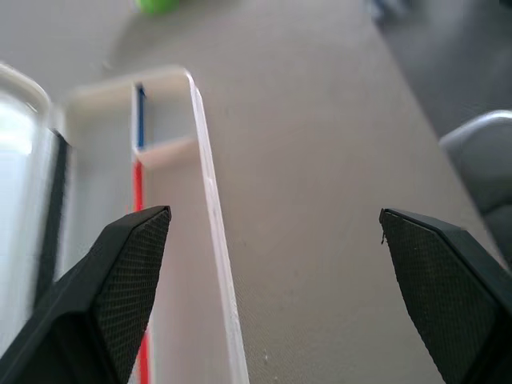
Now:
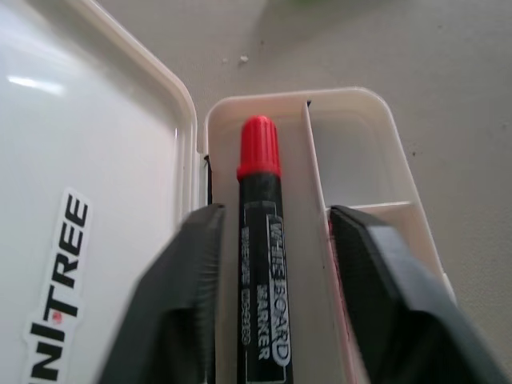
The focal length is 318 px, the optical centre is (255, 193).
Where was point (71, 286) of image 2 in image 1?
out of view
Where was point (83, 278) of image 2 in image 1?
out of view
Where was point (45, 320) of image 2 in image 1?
out of view
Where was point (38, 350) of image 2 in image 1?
out of view
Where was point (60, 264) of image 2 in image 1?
out of view
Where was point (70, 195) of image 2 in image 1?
out of view
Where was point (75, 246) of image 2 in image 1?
out of view
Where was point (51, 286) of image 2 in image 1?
out of view
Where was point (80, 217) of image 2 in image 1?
out of view
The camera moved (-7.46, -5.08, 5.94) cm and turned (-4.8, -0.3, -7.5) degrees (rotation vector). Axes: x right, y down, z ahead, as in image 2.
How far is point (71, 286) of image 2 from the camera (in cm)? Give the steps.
In image 1: out of view, so can't triangulate
Depth by eye ≈ 8.7 cm
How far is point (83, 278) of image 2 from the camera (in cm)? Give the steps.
In image 1: out of view, so can't triangulate
Depth by eye ≈ 9.1 cm
